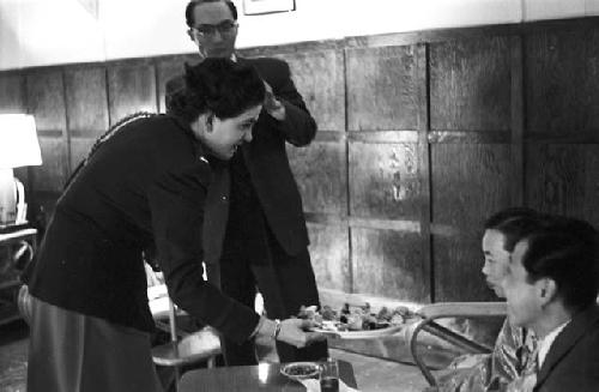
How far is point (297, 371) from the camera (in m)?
2.457
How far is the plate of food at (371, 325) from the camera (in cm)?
286.1
